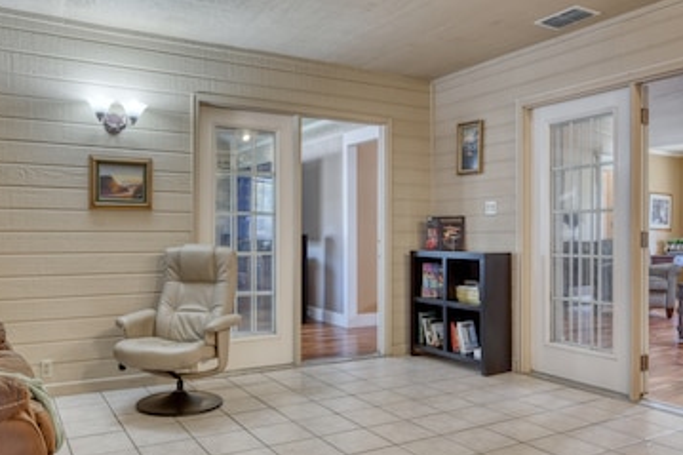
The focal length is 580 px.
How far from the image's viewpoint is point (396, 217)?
5.37m

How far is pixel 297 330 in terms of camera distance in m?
4.97

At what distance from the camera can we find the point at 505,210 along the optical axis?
4.86 meters

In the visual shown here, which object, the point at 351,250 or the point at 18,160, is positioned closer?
the point at 18,160

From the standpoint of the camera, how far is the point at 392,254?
534cm

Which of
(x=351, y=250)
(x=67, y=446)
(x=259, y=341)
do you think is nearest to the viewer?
(x=67, y=446)

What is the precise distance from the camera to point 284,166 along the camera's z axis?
193 inches

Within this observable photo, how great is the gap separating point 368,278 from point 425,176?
206cm

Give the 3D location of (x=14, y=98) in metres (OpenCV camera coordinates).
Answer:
(-2.17, -0.86, 3.80)

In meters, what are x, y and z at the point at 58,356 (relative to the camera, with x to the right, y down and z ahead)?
(-1.94, 0.88, 3.90)

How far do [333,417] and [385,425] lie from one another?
0.33m

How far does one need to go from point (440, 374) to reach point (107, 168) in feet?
9.78

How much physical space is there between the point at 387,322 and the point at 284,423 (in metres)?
2.07

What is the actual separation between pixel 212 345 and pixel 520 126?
9.67 ft

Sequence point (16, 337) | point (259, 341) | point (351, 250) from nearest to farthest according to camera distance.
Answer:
point (16, 337), point (259, 341), point (351, 250)

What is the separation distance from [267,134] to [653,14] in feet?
9.43

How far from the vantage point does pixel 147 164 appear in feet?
13.8

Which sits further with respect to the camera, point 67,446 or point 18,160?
point 18,160

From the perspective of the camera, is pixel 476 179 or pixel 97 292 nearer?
pixel 97 292

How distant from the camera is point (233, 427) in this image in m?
3.35

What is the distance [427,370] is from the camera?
4817 millimetres

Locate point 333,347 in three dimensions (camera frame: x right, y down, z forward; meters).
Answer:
(-0.08, 1.19, 5.76)

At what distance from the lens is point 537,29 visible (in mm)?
4236
